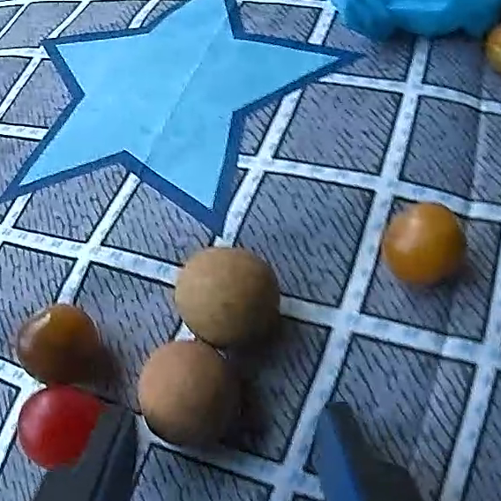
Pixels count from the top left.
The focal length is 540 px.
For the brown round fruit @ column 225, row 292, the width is 2.5 cm.
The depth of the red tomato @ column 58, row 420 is 12.4 cm.
